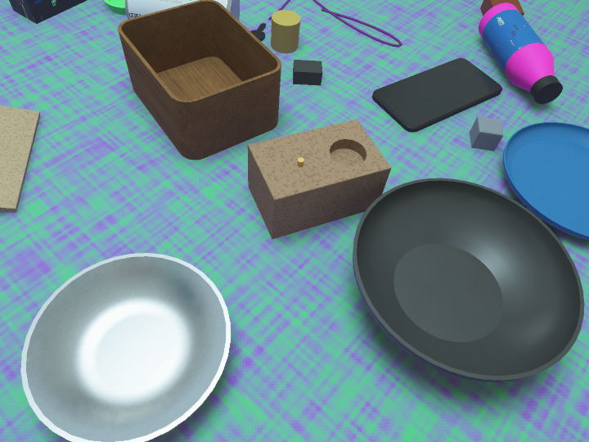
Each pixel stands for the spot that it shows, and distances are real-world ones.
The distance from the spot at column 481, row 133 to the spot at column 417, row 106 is 7.8 centimetres.
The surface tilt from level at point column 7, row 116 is 16°.
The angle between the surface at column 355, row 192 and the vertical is 0°.
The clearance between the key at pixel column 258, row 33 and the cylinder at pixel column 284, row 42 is 1.1 centimetres.
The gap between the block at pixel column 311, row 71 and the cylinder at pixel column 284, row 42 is 3.8 centimetres.
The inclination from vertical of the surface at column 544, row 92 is 0°.
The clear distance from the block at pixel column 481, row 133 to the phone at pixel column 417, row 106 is 2.9 centimetres.
